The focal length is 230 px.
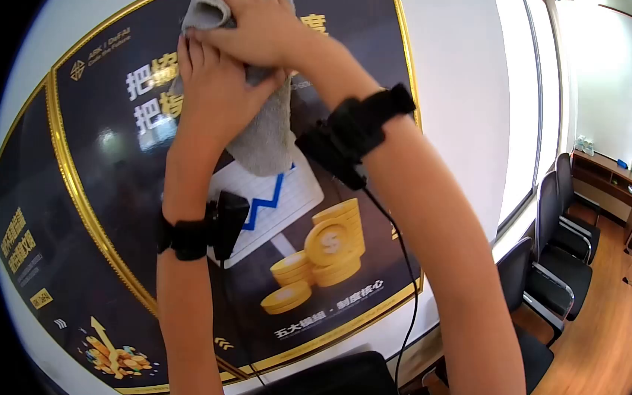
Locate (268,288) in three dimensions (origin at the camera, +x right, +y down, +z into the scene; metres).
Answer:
(-0.074, 0.137, 0.325)

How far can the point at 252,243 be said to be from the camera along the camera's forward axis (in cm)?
29.0

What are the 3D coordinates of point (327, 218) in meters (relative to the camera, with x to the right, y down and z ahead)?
(0.016, 0.029, 0.318)

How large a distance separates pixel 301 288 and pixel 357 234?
12.5 cm

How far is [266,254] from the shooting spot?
0.999 feet

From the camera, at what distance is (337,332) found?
0.447m

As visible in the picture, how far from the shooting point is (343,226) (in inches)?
13.21

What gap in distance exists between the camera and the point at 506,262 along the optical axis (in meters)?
0.521

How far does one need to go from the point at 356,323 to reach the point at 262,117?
17.80 inches

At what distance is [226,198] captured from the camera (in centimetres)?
22.3

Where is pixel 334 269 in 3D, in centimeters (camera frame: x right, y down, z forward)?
(2.8, 11.6, 35.9)

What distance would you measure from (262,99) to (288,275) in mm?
245

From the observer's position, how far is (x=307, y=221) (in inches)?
12.33

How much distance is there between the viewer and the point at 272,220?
11.42 inches

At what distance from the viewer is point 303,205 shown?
0.299m

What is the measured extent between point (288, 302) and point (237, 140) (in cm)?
26.3

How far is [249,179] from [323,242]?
5.69 inches
